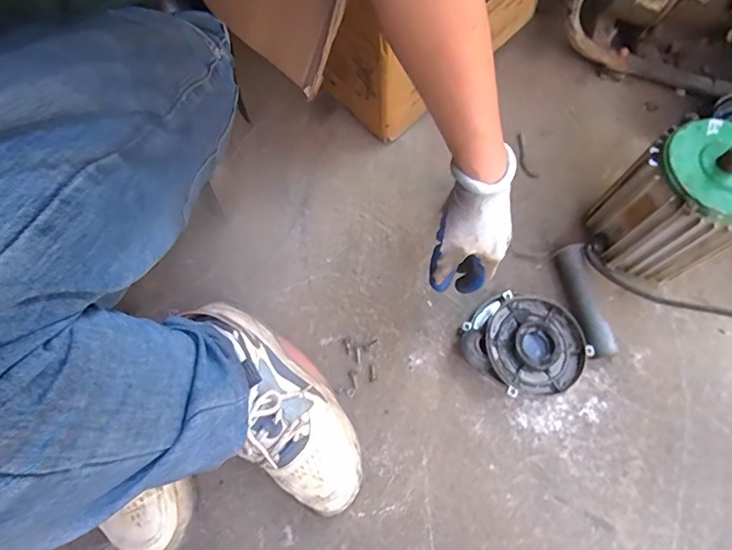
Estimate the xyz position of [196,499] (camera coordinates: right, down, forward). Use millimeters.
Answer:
(-196, 259, 554)

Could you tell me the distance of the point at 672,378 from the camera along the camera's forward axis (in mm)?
625

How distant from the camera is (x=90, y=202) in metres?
0.242

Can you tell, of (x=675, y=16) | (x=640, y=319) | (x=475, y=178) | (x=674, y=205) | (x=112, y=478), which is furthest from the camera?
(x=675, y=16)

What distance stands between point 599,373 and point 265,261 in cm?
46.9

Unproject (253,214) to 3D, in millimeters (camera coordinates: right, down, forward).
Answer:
(-163, -88, 696)

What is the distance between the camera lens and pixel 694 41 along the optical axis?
76.1cm

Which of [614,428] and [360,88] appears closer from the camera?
[614,428]

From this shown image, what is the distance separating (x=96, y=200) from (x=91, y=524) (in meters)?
0.177

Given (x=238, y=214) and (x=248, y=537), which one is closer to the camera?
(x=248, y=537)

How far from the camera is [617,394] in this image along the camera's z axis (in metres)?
0.618

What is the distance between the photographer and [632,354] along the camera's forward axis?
25.06 inches

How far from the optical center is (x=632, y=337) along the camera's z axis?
0.647m

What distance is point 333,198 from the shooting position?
70.3cm

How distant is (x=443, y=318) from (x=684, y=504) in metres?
0.357

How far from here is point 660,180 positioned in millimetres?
535

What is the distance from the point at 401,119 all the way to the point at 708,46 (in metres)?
0.509

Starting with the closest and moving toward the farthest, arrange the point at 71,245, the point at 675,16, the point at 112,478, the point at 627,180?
the point at 71,245
the point at 112,478
the point at 627,180
the point at 675,16

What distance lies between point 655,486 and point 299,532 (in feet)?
1.405

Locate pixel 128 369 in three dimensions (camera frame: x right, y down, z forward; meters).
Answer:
(-0.132, 0.052, 0.267)

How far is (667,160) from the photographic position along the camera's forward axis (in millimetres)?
538

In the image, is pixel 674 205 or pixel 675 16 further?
pixel 675 16

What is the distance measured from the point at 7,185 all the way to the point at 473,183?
1.123ft
